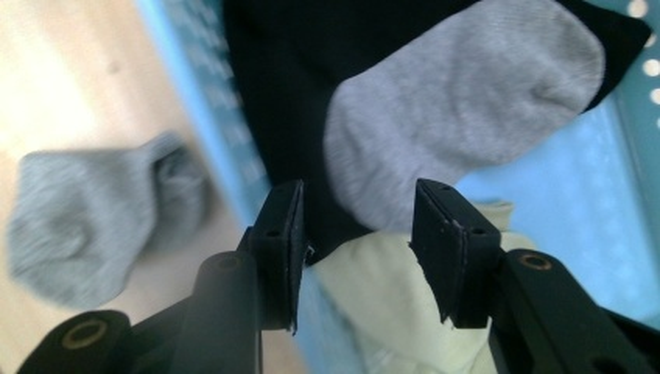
Operator: distance the pale yellow cloth at (374, 299) and the light grey sock at (458, 100)
a. 74 millimeters
b. 116 millimeters
Robot: b
Operator: distance the point at (572, 169) and the point at (554, 265)
a. 108 millimeters
b. 70 millimeters
c. 166 millimeters
Robot: c
Operator: distance the point at (52, 178) and the point at (115, 125)
a. 42 millimeters
b. 71 millimeters
Robot: a
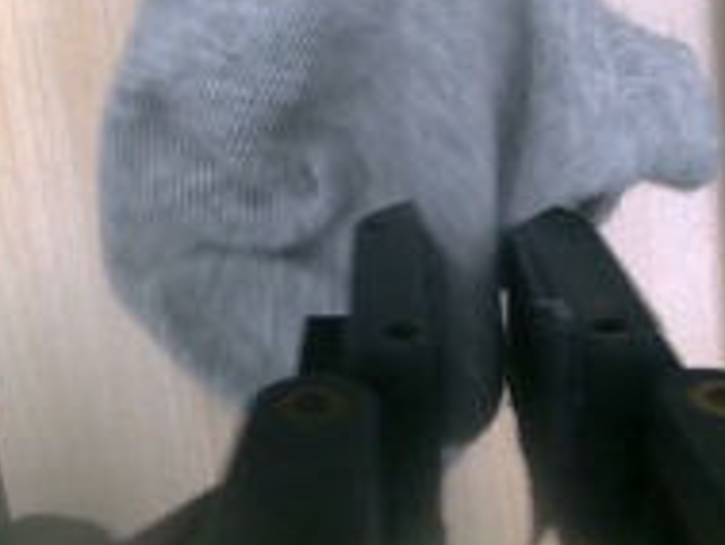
Operator: distance the point at (86, 331) and the point at (289, 401)
a. 150 millimeters
b. 93 millimeters
Robot: a
Operator: distance the point at (408, 216) and the point at (692, 324)
a. 34 millimeters
b. 110 millimeters
c. 61 millimeters
d. 19 millimeters
Robot: b
Operator: distance the point at (661, 454) and the point at (661, 389)
Use millimetres.
Robot: 6 millimeters
